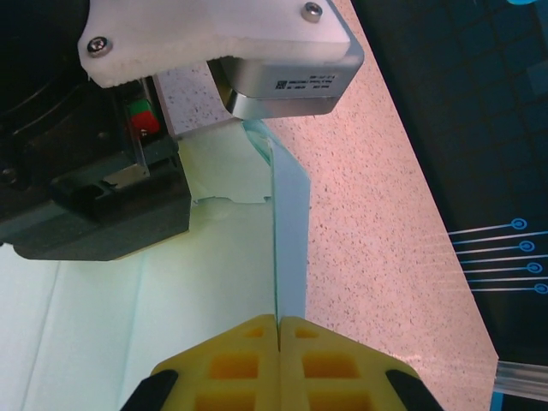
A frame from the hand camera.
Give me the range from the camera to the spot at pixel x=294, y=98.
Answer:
About 11 centimetres
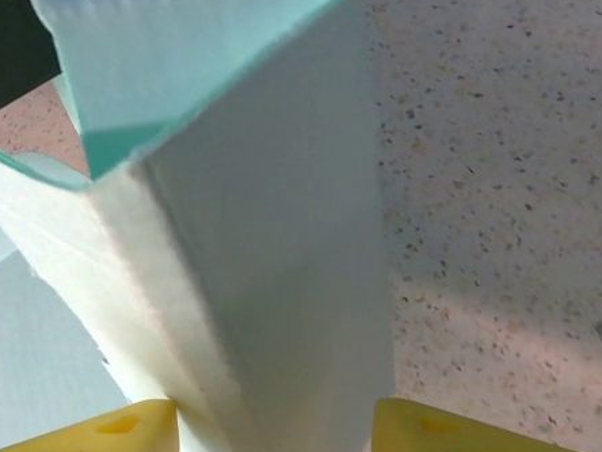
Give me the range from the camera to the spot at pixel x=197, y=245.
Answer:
About 7 centimetres
